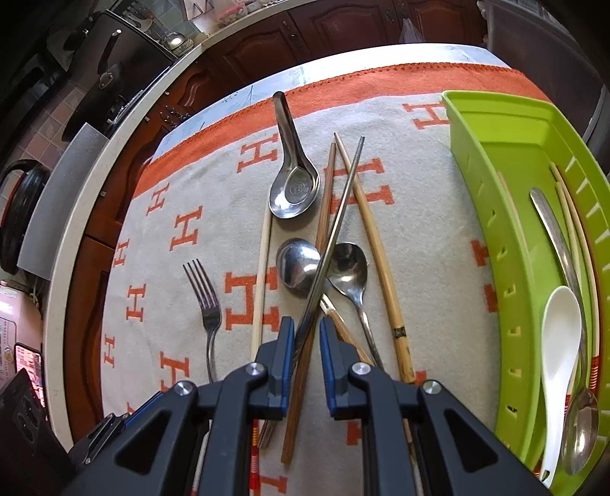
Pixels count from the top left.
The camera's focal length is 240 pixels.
Input: What's the depth to the spot at (156,208)?
Output: From the lens, the spot at (156,208) is about 26.7 cm away.
Input: The spot at (350,139) nearer to the lens than the spot at (464,229)?
Output: no
Input: what is distance of the spot at (479,200) to the camera
Output: The spot at (479,200) appears at a camera distance of 11.1 cm.
Input: How far does the camera sit from the spot at (361,453)?
Output: The distance between the lens and the spot at (361,453) is 10.0 cm.
Input: please estimate depth for the spot at (265,122)
Output: In this image, the depth of the spot at (265,122) is roughly 23.3 cm.
Input: depth from camera for the spot at (270,239)
Output: The spot at (270,239) sits 17.2 cm from the camera.
